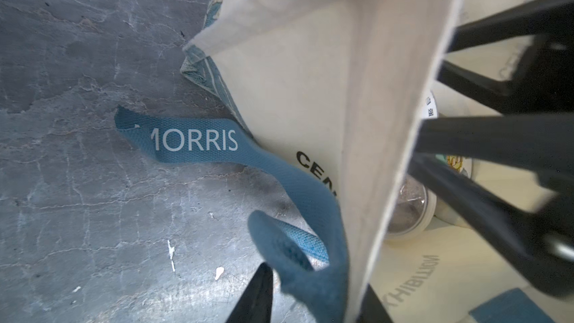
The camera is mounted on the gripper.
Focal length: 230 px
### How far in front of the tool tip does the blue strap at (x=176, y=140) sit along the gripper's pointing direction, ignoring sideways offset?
Roughly 4.4 inches ahead of the tips.

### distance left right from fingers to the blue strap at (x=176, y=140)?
4.4 inches left or so.

